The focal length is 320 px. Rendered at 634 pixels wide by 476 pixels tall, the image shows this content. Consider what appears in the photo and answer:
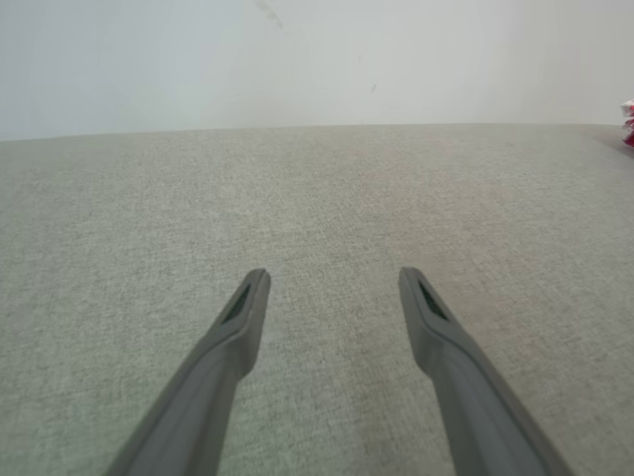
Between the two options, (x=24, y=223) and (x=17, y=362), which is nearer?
(x=17, y=362)

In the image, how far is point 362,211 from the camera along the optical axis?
0.191 metres

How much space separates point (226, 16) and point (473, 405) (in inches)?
19.35

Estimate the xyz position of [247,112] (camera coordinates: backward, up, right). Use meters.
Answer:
(-0.487, 0.185, -0.101)

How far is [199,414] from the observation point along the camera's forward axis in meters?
0.062

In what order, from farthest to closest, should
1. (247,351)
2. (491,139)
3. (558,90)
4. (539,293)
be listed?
(558,90) → (491,139) → (539,293) → (247,351)

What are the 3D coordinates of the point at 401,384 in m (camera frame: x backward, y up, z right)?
(-0.114, -0.053, 0.031)

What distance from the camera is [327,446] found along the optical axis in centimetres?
9.8

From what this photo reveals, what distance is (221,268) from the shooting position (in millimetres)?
150

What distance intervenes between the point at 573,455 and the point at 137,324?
0.539ft

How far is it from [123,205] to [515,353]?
0.210 meters

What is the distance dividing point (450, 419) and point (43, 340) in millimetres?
141

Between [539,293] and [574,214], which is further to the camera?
[574,214]

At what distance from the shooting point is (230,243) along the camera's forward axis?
164 millimetres

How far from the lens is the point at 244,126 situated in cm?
49.6

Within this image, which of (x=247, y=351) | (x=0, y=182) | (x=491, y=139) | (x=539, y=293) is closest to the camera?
(x=247, y=351)

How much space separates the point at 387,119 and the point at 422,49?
0.375ft

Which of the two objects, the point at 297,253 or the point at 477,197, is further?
the point at 477,197

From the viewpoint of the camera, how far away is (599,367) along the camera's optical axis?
4.89 inches

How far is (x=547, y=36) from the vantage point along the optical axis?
0.544 m

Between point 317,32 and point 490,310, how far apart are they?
1.475 ft

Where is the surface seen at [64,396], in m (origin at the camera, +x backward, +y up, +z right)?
(-0.103, -0.052, -0.083)

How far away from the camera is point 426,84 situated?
21.22 inches
